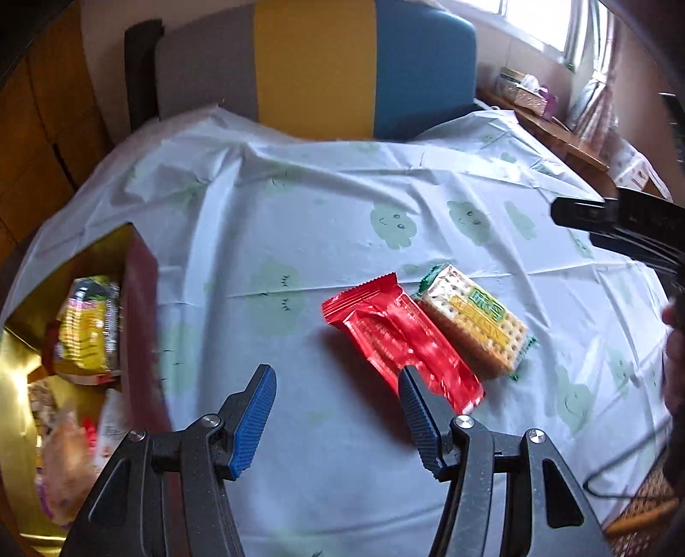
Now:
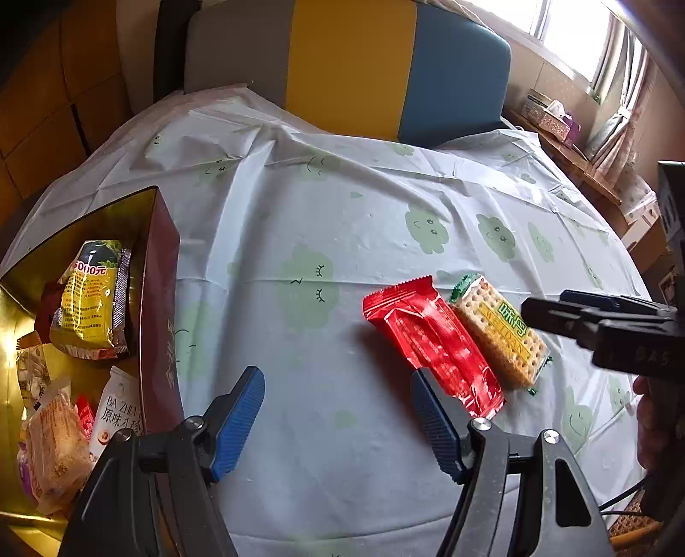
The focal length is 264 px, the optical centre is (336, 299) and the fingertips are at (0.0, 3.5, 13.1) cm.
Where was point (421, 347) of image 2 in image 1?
[383, 346]
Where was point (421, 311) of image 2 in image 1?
[383, 309]
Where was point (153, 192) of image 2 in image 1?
[130, 228]
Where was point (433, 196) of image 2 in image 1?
[399, 190]
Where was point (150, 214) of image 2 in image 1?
[128, 248]
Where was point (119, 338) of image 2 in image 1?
[114, 363]
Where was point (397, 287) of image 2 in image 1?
[358, 288]
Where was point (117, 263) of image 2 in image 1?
[106, 296]
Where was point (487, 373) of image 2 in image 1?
[459, 366]
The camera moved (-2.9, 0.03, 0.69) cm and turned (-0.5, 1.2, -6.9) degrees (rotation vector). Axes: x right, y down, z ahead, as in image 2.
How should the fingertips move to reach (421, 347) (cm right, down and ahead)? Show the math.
In image 1: (383, 346)
Lens distortion: small
With the camera's turn undone = (383, 346) rotated by (0.5, -1.2, 6.9) degrees = (371, 348)
Disparity in x = 371 - 421 = -50 px
Pixels from centre = 371 - 336 = 35 px
Depth = (focal length * move right - pixels from centre * move ahead) / disparity = (264 * (-2.9) - 35 * 0.69) / (-50) = (-765.6 - 24.15) / (-50) = -789.75 / (-50) = 15.8 cm
Right of the camera ~ 5.4 cm
Down from the camera ~ 3.0 cm
From the fingertips = (right, down, depth) - fingertips = (5.4, 3.0, 15.8) - (0.0, 3.5, 13.1) = (5.4, -0.5, 2.7) cm
Between the fingers? no
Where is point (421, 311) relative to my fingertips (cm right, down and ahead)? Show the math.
In image 1: (383, 309)
Lens distortion: small
With the camera's turn undone = (383, 309) rotated by (0.5, -1.2, 6.9) degrees = (376, 312)
Disparity in x = 376 - 421 = -45 px
Pixels from centre = 376 - 336 = 40 px
Depth = (focal length * move right - pixels from centre * move ahead) / disparity = (264 * (-2.9) - 40 * 0.69) / (-45) = (-765.6 - 27.6) / (-45) = -793.2 / (-45) = 17.6 cm
Right of the camera ~ 5.9 cm
Down from the camera ~ 0.8 cm
From the fingertips = (right, down, depth) - fingertips = (5.9, 0.8, 17.6) - (0.0, 3.5, 13.1) = (5.9, -2.7, 4.5) cm
Between the fingers? no
